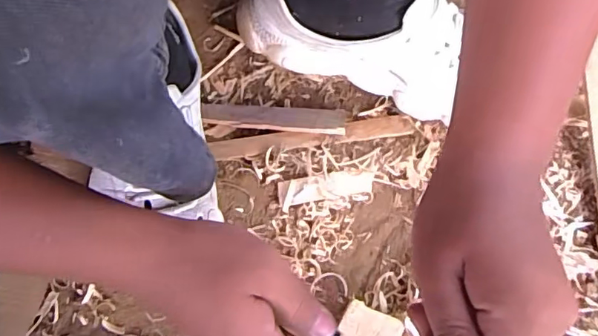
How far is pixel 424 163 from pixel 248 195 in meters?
0.171

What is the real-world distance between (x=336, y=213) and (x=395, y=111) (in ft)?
0.383

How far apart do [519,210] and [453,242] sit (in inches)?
1.37

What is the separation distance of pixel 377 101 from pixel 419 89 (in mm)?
46

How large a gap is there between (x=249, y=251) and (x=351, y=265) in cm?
24.2

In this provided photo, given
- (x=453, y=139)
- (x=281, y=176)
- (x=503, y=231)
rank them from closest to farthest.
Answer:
1. (x=503, y=231)
2. (x=453, y=139)
3. (x=281, y=176)

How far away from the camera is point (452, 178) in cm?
28.3

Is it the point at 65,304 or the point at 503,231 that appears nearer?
the point at 503,231

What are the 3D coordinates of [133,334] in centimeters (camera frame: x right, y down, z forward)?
(-15.2, 15.3, 46.1)

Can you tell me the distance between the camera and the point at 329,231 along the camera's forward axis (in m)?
0.504

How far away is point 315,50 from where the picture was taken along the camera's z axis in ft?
1.585

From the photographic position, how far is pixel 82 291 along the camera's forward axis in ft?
1.507

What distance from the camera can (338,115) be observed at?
50.9 cm

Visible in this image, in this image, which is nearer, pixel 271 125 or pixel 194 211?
pixel 194 211

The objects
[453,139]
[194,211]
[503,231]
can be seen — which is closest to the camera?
[503,231]

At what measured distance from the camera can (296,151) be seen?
0.505m

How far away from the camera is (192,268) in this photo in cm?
27.9

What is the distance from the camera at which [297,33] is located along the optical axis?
465 millimetres

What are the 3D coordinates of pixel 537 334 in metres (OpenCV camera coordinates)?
(0.104, 0.074, 0.244)

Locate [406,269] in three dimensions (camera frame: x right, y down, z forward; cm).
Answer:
(10.0, 9.7, 50.9)

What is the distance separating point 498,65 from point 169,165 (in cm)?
17.1

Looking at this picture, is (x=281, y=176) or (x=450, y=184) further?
(x=281, y=176)

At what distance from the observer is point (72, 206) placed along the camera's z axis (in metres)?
0.266
